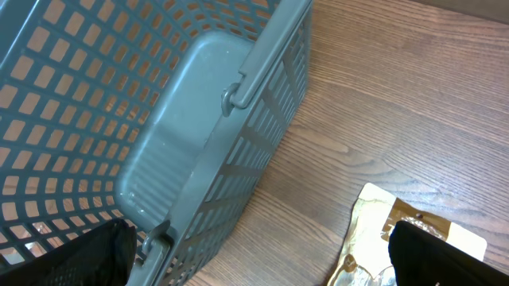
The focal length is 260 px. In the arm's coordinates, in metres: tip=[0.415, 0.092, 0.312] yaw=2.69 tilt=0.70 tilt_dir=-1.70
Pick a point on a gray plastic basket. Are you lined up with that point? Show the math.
Gray plastic basket: pixel (153, 86)
Where the gripper would land, going straight down: (308, 206)
Gap right in the picture ≈ -0.249 m
Gap up in the picture ≈ 0.194 m
Picture right, in the arm's axes = (cos(yaw), sin(yaw)) = (cos(2.69), sin(2.69)) = (-0.900, 0.436)
Picture up, in the arm's axes = (-sin(yaw), cos(yaw)) = (-0.436, -0.900)
Move = gap right · picture right + gap up · picture up = -0.249 · (-0.900, 0.436) + 0.194 · (-0.436, -0.900) = (0.140, -0.283) m
Goal = tip + move = (0.415, 0.092) + (0.140, -0.283) = (0.555, -0.191) m
Distance to move = √(0.140² + (-0.283)²) = 0.316 m
Lined up (within 0.02 m)? 0.316 ≥ 0.02, so no
